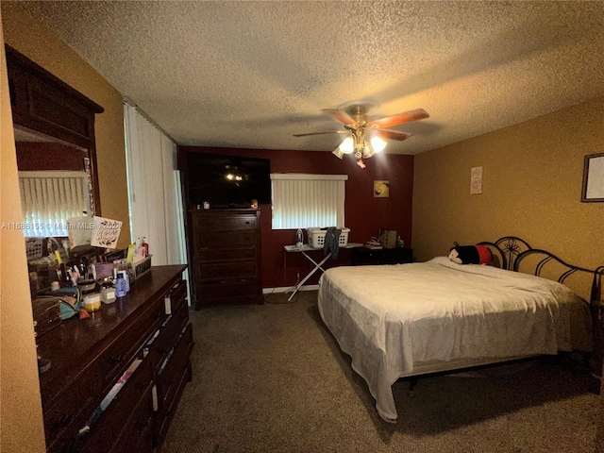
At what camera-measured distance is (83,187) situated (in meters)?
1.45

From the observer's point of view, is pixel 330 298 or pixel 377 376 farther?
pixel 330 298

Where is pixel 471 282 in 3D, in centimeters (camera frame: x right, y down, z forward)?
(163, 54, 228)

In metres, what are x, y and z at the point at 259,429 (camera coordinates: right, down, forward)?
(-0.29, 1.35, 1.58)

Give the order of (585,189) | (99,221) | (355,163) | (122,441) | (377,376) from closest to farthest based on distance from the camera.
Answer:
(122,441), (99,221), (377,376), (585,189), (355,163)

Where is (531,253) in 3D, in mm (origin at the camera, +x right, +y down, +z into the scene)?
(2516, 295, 2604)

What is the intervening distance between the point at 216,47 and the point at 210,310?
3098mm

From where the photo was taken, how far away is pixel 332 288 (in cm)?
261

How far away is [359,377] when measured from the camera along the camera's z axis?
6.82 ft

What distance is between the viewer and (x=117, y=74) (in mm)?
1657

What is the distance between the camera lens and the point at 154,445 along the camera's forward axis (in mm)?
1332

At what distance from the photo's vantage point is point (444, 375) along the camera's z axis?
6.11 ft

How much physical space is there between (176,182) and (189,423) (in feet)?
9.12

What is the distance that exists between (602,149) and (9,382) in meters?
3.69

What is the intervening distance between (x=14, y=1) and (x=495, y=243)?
4365 millimetres

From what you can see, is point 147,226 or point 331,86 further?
point 147,226

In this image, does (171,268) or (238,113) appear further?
(238,113)

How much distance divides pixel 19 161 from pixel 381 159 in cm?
433

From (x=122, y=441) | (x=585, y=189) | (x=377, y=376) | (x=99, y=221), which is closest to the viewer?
(x=122, y=441)

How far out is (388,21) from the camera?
1.21 metres

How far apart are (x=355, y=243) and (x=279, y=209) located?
1.45 m

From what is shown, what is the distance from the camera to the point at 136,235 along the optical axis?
2.06 meters

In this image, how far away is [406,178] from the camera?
446 centimetres
